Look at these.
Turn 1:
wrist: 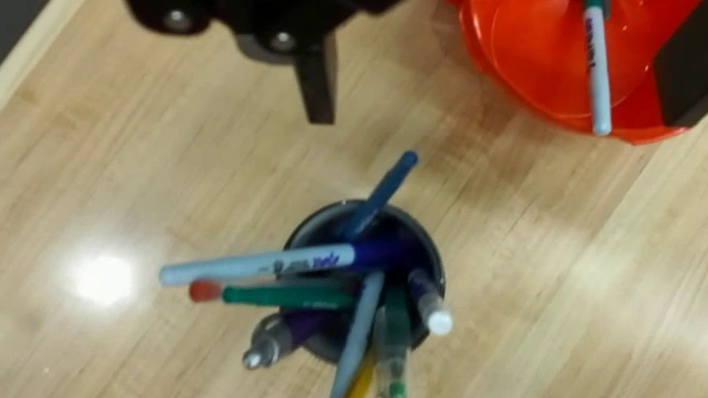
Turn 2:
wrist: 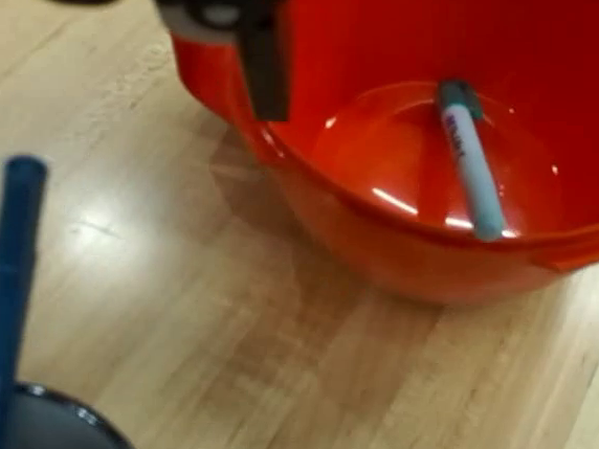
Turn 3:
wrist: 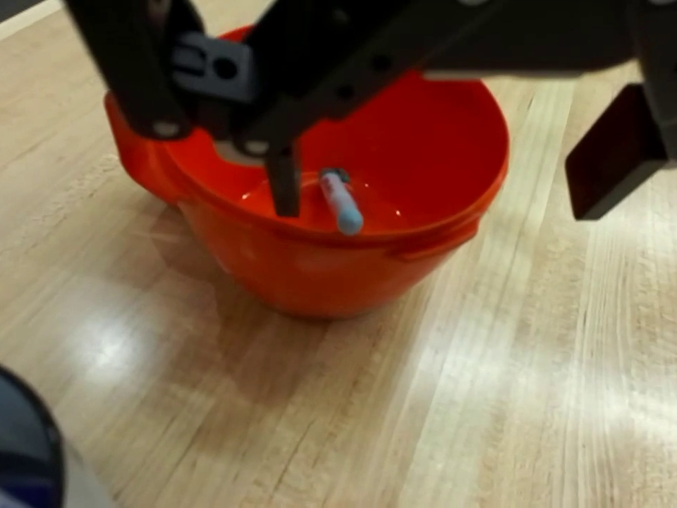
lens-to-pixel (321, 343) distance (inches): 9.5
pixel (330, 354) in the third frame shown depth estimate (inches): 9.4
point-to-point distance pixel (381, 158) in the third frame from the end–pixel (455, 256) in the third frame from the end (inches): 2.4
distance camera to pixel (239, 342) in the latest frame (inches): 9.4
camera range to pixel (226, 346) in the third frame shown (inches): 9.3
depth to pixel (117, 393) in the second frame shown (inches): 9.1
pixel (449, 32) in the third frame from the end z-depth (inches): 11.2
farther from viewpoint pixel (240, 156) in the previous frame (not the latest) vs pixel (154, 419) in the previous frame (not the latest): pixel (240, 156) in the previous frame (not the latest)
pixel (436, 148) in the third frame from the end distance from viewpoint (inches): 11.0
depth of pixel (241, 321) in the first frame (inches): 11.7
